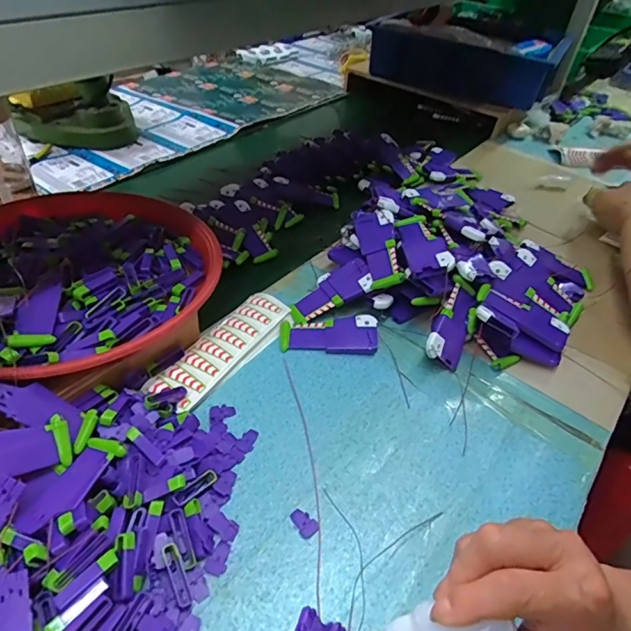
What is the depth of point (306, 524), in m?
0.420
